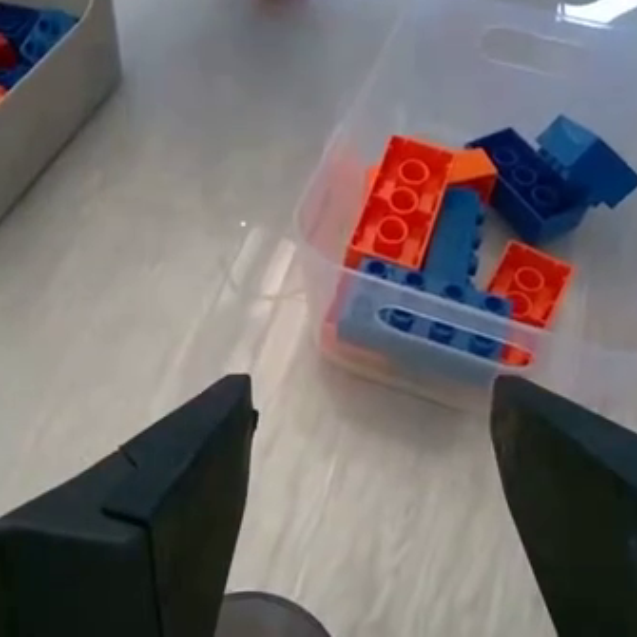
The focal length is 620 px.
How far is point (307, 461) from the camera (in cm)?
25.8
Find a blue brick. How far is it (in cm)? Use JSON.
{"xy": [540, 202], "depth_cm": 30.7}
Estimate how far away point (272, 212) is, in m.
0.339
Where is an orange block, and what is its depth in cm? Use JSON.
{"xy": [400, 208], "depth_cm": 27.9}
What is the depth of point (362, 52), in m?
0.425
